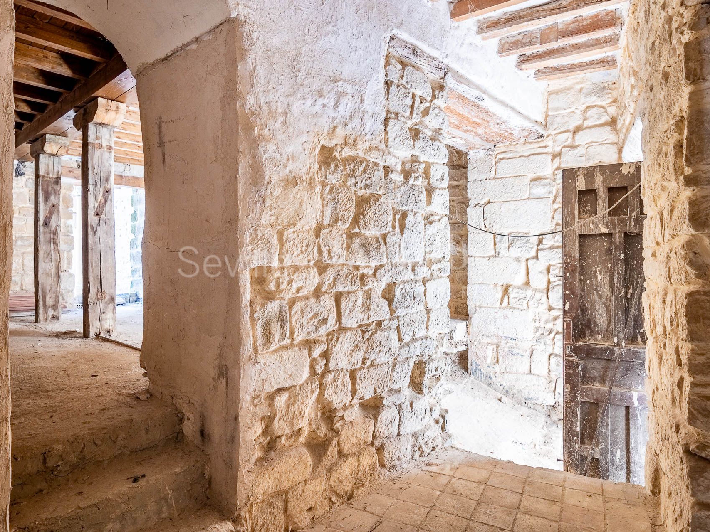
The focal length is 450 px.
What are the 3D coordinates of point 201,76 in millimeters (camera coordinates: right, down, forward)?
(-587, -722, 1700)

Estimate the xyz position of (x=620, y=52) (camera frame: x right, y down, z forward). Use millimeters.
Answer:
(1832, -1473, 3138)

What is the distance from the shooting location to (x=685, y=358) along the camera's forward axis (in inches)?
55.8

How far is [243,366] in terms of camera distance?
157cm

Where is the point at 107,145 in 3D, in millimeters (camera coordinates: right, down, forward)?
(-2057, -998, 3685)

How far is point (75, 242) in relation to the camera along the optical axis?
24.4 feet

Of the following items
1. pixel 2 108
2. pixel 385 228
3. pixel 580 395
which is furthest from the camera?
pixel 580 395

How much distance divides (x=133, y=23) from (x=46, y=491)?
1730 millimetres

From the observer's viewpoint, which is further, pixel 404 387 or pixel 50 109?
pixel 50 109

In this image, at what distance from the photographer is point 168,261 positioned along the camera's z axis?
6.15 feet

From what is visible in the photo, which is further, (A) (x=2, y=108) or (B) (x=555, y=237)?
(B) (x=555, y=237)

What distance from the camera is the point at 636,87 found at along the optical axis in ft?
8.31

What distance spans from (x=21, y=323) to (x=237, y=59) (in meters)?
4.37

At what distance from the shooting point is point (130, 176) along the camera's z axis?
284 inches

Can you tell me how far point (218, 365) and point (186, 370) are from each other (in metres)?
0.24

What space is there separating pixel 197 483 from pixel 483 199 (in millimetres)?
3508

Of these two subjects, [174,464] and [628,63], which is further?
[628,63]

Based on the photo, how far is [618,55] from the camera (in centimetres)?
321

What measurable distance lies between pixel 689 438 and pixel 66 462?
6.62ft

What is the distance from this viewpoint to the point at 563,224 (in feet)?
11.9

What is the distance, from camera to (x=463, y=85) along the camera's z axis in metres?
2.86

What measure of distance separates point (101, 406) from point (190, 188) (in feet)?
3.21

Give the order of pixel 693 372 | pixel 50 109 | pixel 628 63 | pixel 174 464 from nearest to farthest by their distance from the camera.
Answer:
pixel 693 372 → pixel 174 464 → pixel 628 63 → pixel 50 109
